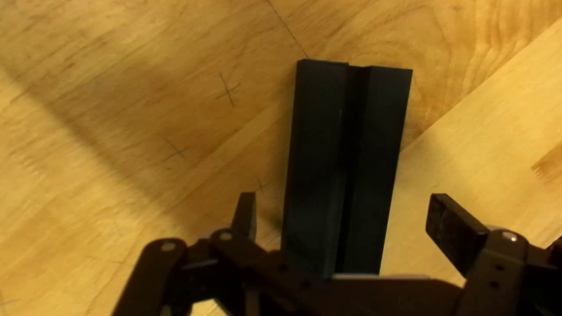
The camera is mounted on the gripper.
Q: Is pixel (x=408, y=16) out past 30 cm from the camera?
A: Nope
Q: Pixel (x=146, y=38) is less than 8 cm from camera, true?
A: Nope
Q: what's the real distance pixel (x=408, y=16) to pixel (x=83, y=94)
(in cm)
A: 18.0
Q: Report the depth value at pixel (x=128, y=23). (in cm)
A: 15.8
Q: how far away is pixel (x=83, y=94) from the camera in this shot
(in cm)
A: 16.2
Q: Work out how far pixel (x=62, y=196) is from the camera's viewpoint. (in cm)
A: 17.1
